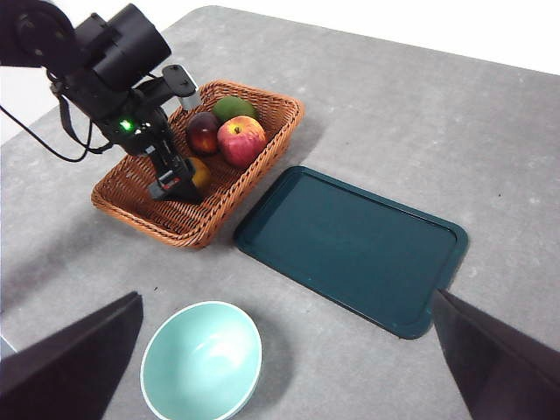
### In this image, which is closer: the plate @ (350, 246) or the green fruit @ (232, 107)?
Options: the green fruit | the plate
the plate

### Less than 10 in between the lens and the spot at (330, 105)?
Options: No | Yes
No

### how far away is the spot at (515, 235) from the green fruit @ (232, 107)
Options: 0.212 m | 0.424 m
0.424 m

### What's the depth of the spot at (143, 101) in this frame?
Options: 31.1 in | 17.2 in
17.2 in

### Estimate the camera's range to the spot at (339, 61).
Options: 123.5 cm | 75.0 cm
75.0 cm

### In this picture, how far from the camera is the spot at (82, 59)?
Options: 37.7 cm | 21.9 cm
37.7 cm

